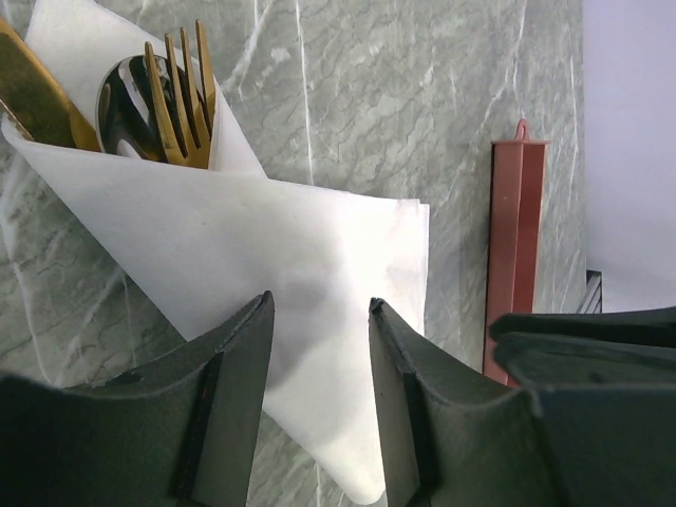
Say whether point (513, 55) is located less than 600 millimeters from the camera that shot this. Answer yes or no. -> Yes
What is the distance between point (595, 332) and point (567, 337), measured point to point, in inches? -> Looks like 0.6 inches.
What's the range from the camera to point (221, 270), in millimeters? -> Roughly 140 millimeters.
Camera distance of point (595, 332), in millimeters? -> Roughly 165 millimeters from the viewpoint.
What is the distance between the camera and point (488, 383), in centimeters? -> Point (488, 383) sits about 7.5 centimeters away.
